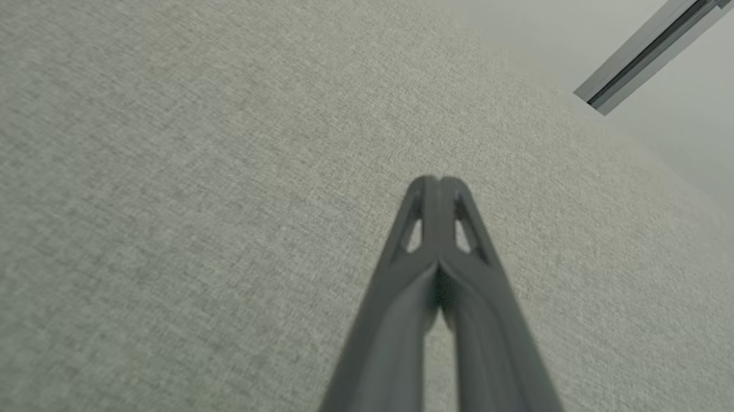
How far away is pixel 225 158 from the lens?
0.188m

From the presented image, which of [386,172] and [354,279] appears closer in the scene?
[354,279]

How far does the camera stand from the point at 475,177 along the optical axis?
24.5cm

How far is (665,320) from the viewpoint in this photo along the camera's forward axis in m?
0.248

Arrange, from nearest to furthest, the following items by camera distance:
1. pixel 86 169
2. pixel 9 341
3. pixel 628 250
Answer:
pixel 9 341
pixel 86 169
pixel 628 250

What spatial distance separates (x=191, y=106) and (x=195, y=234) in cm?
5.7

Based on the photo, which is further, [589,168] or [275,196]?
[589,168]

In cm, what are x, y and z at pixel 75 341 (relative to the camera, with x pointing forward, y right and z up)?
(14.0, -7.5, -3.5)

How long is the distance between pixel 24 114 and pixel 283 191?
0.278 feet

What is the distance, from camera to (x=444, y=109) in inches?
10.70

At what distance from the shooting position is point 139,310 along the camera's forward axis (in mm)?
150

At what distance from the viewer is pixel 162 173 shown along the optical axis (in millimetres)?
174

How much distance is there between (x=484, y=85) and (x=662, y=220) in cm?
16.4

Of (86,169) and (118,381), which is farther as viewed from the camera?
(86,169)

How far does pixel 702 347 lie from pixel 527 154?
15.1 cm

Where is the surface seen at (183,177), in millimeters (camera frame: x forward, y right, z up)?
(177, -63, 11)

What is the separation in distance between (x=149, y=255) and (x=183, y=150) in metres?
0.043

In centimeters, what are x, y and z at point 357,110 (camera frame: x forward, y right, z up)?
(23.5, -0.4, 4.8)

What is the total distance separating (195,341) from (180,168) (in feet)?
0.201

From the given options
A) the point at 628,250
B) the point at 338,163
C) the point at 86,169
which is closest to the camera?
the point at 86,169

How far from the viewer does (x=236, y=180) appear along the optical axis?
0.185m

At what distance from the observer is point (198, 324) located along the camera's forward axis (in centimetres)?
15.3

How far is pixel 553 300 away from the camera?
0.219m
